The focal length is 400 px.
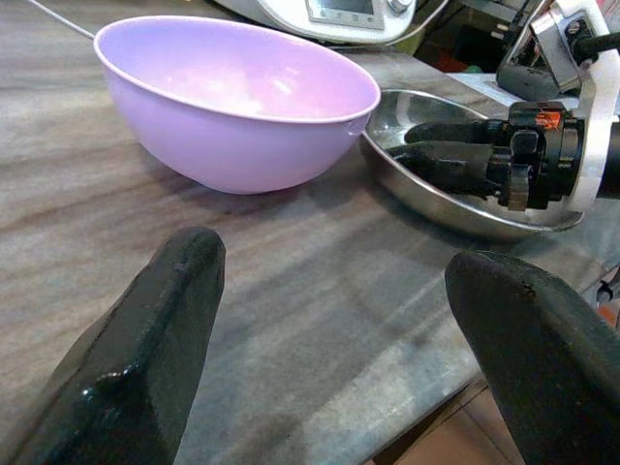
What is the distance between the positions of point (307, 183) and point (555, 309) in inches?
7.31

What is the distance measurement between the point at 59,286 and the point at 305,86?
0.19 metres

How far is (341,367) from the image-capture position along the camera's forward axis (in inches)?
5.89

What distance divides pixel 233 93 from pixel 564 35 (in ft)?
0.66

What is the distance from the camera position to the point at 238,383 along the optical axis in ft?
0.45

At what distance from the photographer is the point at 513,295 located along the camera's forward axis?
0.08m

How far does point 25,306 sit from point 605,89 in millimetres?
286

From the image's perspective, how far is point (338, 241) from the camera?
0.21 m

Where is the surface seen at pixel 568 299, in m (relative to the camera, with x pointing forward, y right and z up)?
(0.069, 0.045, -0.013)

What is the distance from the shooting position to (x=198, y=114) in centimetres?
16.1

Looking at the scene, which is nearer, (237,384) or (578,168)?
(237,384)

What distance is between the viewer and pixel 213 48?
0.25m

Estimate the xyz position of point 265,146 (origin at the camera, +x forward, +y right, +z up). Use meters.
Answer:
(0.172, -0.021, 0.036)

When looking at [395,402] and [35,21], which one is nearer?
[395,402]

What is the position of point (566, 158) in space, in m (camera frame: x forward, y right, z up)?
(0.210, 0.135, 0.038)

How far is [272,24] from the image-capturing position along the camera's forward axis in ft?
1.58

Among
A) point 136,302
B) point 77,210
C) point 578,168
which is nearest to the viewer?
point 136,302

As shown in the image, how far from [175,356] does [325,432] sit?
8.2cm

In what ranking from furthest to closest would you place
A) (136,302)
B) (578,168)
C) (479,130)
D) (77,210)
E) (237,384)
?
(479,130) → (578,168) → (77,210) → (237,384) → (136,302)

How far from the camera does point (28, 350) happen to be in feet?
0.42

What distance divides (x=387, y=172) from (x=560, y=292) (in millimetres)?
171

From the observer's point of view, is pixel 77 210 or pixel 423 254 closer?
pixel 77 210

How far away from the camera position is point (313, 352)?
152 millimetres
